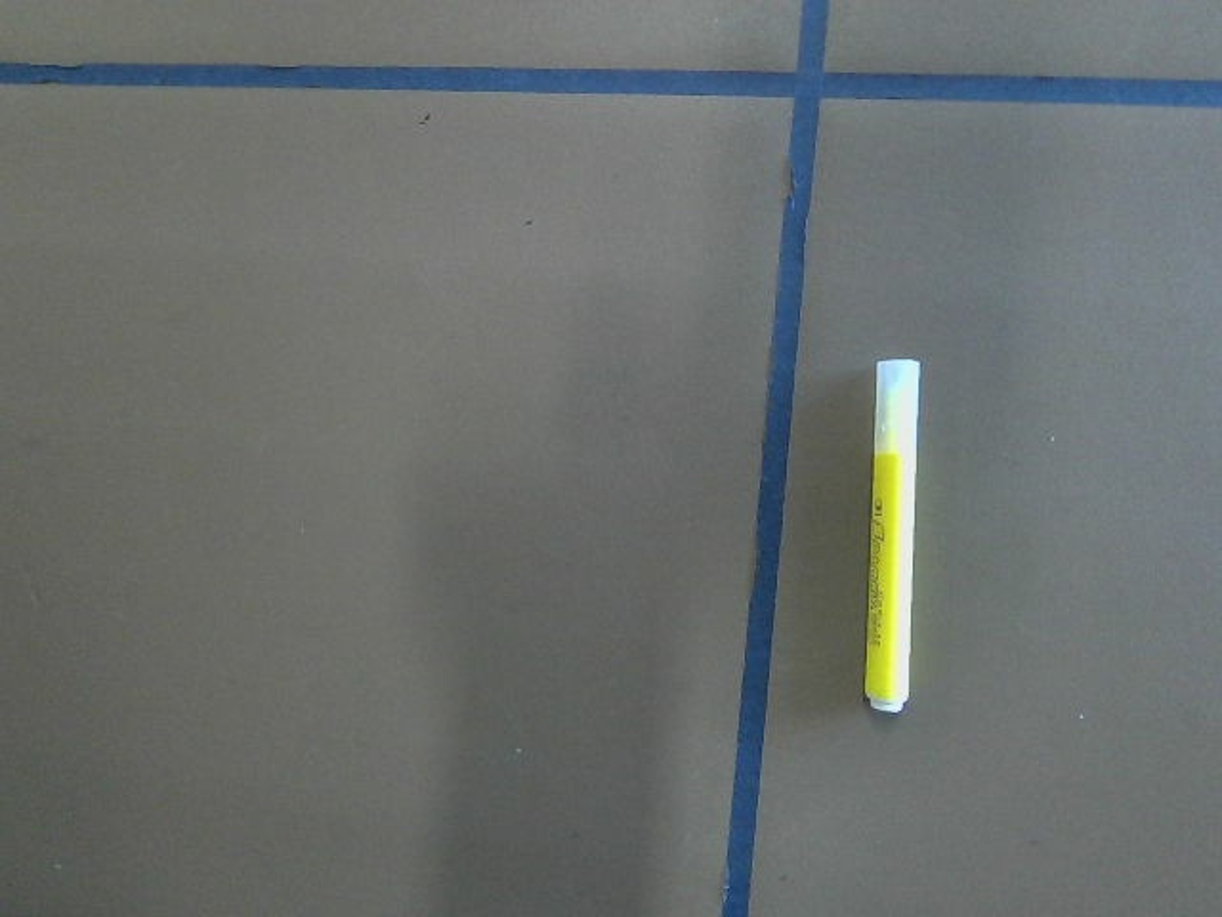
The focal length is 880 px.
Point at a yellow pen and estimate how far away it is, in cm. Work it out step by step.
Location: (898, 383)
Endpoints: (885, 711), (897, 360)
Apparent size = √((897 - 885)² + (711 - 360)²) = 351 px
Real size ≈ 13.2 cm
Depth = focal length × real size / apparent size = 880 × 13.2 / 351 = 33.1 cm
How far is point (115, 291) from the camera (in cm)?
39.8
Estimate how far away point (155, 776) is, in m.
0.388
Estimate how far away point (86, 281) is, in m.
0.401
